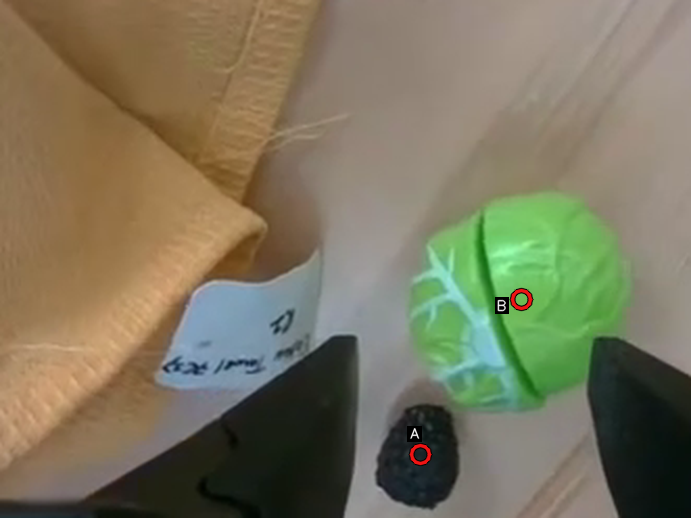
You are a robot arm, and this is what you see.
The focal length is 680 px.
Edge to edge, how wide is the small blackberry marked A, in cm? Maybe 2.3 centimeters.
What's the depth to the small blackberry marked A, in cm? It's roughly 18.2 centimeters from the lens.
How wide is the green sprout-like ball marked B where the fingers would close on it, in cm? 5.1 centimeters wide.
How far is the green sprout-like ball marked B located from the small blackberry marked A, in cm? Approximately 6.4 centimeters.
